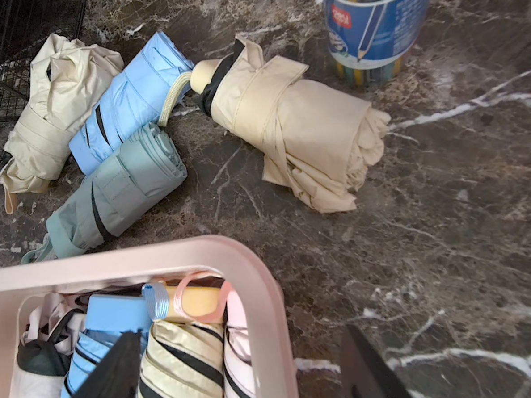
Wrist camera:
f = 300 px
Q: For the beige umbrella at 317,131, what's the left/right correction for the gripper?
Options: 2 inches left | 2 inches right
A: 2 inches right
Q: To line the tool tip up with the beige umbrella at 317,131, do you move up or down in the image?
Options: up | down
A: up
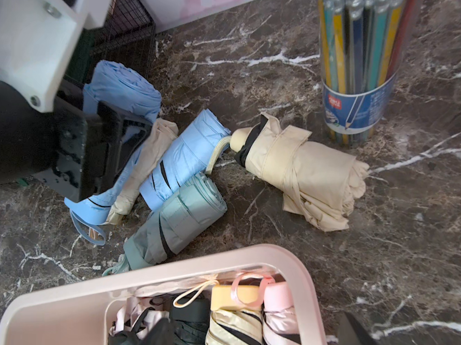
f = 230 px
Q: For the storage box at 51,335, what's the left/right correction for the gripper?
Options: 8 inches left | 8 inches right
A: 8 inches left
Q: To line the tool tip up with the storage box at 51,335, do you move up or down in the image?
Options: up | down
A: down
